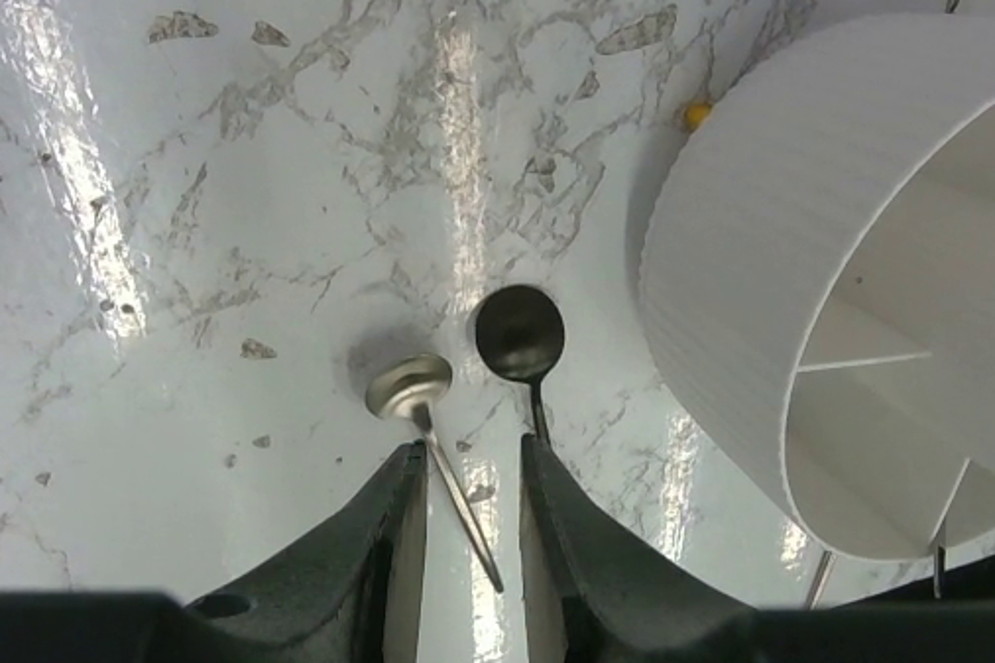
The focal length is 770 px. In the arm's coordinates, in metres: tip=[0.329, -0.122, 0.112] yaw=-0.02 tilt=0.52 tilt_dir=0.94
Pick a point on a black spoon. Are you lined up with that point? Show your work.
Black spoon: at (518, 317)
Spot straight below the gripper: (369, 279)
Error right in the image ≈ 0.047 m
Error up in the image ≈ -0.018 m
Image right, in the arm's axes = (cos(yaw), sin(yaw)) = (cos(-0.02), sin(-0.02)) = (1.000, -0.020)
Image up, in the arm's axes = (-sin(yaw), cos(yaw)) = (0.020, 1.000)
Move = error right × image right + error up × image up = 0.047 × (1.000, -0.020) + (-0.018) × (0.020, 1.000) = (0.047, -0.019) m
Target = tip + move = (0.329, -0.122) + (0.047, -0.019) = (0.376, -0.141) m
Length of the move = √(0.047² + (-0.019)²) = 0.051 m
Lined up (within 0.02 m)? 0.051 ≥ 0.02, so no
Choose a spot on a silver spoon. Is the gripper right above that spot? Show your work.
Silver spoon: at (413, 386)
Spot straight below the gripper: (369, 279)
Error right in the image ≈ 0.010 m
Error up in the image ≈ -0.034 m
Image right, in the arm's axes = (cos(yaw), sin(yaw)) = (cos(-0.02), sin(-0.02)) = (1.000, -0.020)
Image up, in the arm's axes = (-sin(yaw), cos(yaw)) = (0.020, 1.000)
Move = error right × image right + error up × image up = 0.010 × (1.000, -0.020) + (-0.034) × (0.020, 1.000) = (0.009, -0.034) m
Target = tip + move = (0.329, -0.122) + (0.009, -0.034) = (0.338, -0.156) m
Length of the move = √(0.009² + (-0.034)²) = 0.035 m
Lined up (within 0.02 m)? 0.035 ≥ 0.02, so no
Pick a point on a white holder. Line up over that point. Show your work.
White holder: at (868, 298)
Spot straight below the gripper: (369, 279)
Error right in the image ≈ 0.120 m
Error up in the image ≈ 0.006 m (measured parallel to the ground, though from here the point appears below the landing spot)
Image right, in the arm's axes = (cos(yaw), sin(yaw)) = (cos(-0.02), sin(-0.02)) = (1.000, -0.020)
Image up, in the arm's axes = (-sin(yaw), cos(yaw)) = (0.020, 1.000)
Move = error right × image right + error up × image up = 0.120 × (1.000, -0.020) + 0.006 × (0.020, 1.000) = (0.120, 0.004) m
Target = tip + move = (0.329, -0.122) + (0.120, 0.004) = (0.449, -0.118) m
Length of the move = √(0.120² + 0.004²) = 0.120 m
Already lined up (within 0.02 m)? 0.120 ≥ 0.02, so no
